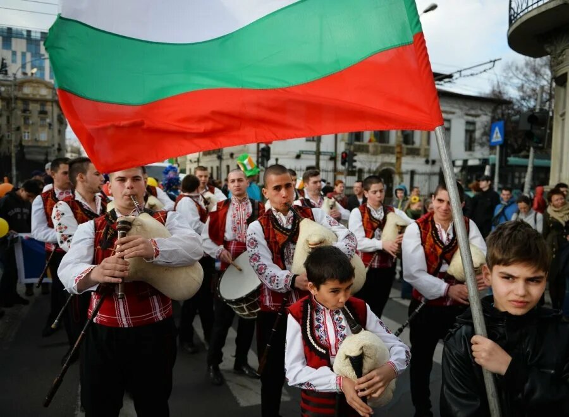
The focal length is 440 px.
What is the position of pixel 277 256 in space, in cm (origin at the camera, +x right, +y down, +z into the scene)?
(-5, 36, 335)

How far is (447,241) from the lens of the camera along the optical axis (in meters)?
3.53

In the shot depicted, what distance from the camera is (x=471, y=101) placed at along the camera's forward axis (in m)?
39.3

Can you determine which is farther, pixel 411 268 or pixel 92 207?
pixel 92 207

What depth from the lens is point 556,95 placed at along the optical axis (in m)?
11.6

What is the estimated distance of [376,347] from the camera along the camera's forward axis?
208cm

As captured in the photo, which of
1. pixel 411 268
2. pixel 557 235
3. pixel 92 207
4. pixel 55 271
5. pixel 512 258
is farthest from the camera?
pixel 557 235

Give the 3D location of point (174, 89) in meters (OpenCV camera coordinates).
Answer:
(-0.62, -0.67, 2.51)

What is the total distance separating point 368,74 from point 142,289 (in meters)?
1.74

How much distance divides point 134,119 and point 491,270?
192 centimetres

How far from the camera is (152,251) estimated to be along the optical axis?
7.60 ft

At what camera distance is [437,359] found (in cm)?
498

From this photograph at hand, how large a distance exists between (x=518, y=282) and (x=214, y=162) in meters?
39.6

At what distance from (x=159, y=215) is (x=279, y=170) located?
1141 millimetres

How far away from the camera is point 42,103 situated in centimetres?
7119

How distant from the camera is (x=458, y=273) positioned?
3.30 m

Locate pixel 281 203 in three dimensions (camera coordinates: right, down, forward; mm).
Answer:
(-22, -42, 3447)

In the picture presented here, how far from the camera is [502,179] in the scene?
22484 mm

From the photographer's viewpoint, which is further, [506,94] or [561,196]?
[506,94]

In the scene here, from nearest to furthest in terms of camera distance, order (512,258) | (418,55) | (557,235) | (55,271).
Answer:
(512,258)
(418,55)
(55,271)
(557,235)

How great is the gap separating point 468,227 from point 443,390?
6.51ft

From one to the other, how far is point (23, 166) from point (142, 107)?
34.2 meters
